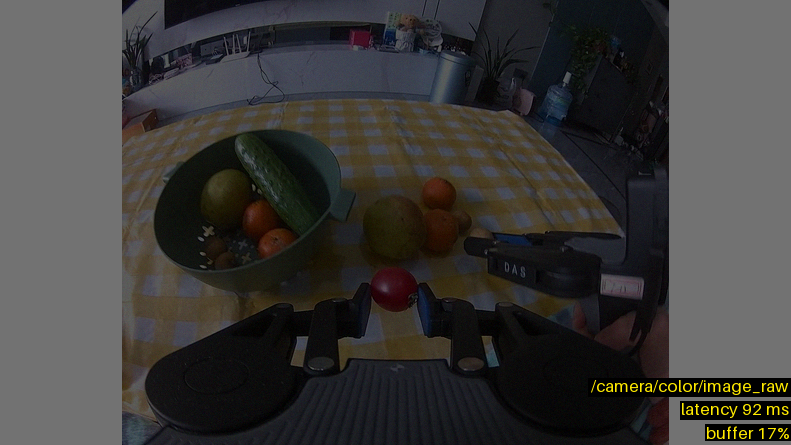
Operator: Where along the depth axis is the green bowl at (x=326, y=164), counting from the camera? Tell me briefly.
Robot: 0.26 metres from the camera.
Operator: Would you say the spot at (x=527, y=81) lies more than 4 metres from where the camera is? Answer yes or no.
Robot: No
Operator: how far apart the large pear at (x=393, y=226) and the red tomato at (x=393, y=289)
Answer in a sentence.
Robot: The distance is about 0.10 metres.
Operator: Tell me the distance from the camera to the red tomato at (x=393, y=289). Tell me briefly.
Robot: About 0.15 metres.
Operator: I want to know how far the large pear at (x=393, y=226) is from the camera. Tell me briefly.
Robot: Roughly 0.24 metres from the viewpoint.
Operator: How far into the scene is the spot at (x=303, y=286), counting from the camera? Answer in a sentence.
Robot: It's roughly 0.23 metres from the lens.
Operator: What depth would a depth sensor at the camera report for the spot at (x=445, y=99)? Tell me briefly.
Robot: Roughly 1.53 metres.
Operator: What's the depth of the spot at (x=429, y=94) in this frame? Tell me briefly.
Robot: 1.62 metres from the camera.
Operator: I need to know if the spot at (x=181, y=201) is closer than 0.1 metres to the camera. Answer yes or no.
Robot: No
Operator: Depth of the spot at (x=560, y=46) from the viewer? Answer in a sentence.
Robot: The spot at (x=560, y=46) sits about 1.65 metres away.
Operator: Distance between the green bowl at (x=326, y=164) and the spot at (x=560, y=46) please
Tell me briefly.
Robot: 2.80 metres
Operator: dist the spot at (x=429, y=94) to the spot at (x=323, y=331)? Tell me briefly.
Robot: 1.84 metres or so.
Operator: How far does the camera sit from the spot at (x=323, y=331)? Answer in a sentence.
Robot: The depth is 0.08 metres.
